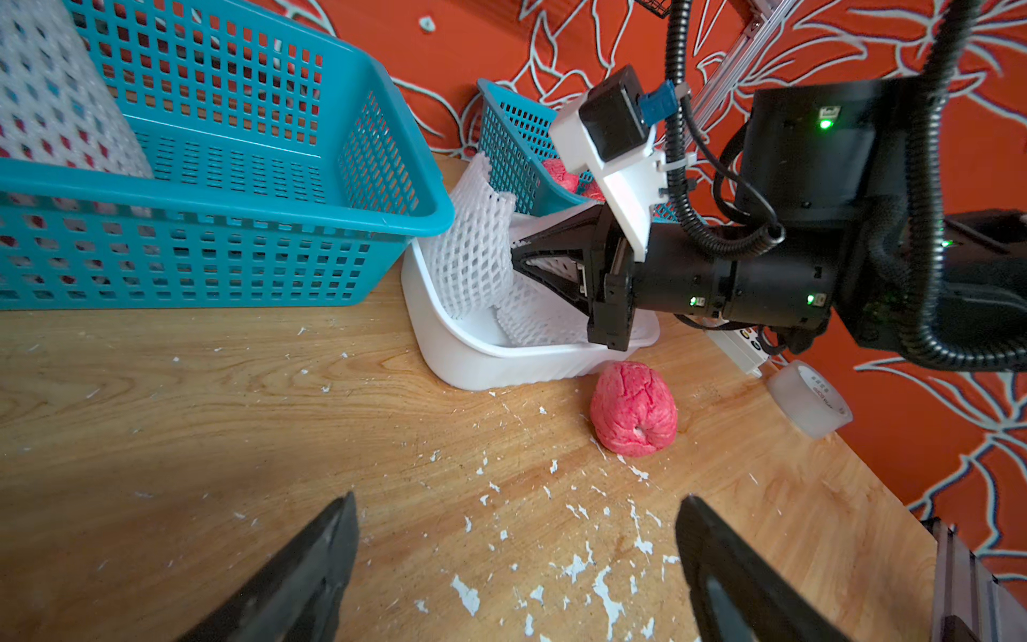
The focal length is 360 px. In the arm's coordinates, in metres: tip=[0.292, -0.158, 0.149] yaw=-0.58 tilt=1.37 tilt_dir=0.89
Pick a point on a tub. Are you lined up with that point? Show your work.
Tub: at (500, 360)
Where the gripper would land if it went straight down: (396, 630)
Gap right in the image: about 0.025 m
Gap up in the image: about 0.128 m
Image right, in the arm's axes = (cos(yaw), sin(yaw)) = (cos(-0.58), sin(-0.58)) = (0.836, -0.548)
Image up, in the arm's axes = (-sin(yaw), cos(yaw)) = (0.548, 0.836)
Move = gap right * image right + gap up * image up = 0.025 * (0.836, -0.548) + 0.128 * (0.548, 0.836) = (0.091, 0.093) m
Target = tip + move = (0.292, -0.158) + (0.091, 0.093) = (0.383, -0.065) m
Length of the move = sqrt(0.091^2 + 0.093^2) = 0.130 m
Lined up (within 0.02 m)? 0.130 >= 0.02, so no
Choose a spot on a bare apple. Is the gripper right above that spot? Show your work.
Bare apple: at (634, 409)
Where the gripper would land if it went straight down: (396, 630)
Gap right in the image: about 0.138 m
Gap up in the image: about 0.127 m
Image right, in the arm's axes = (cos(yaw), sin(yaw)) = (cos(-0.58), sin(-0.58)) = (0.836, -0.548)
Image up, in the arm's axes = (-sin(yaw), cos(yaw)) = (0.548, 0.836)
Move = gap right * image right + gap up * image up = 0.138 * (0.836, -0.548) + 0.127 * (0.548, 0.836) = (0.185, 0.031) m
Target = tip + move = (0.292, -0.158) + (0.185, 0.031) = (0.477, -0.127) m
Length of the move = sqrt(0.185^2 + 0.031^2) = 0.188 m
Lined up (within 0.02 m)? 0.188 >= 0.02, so no
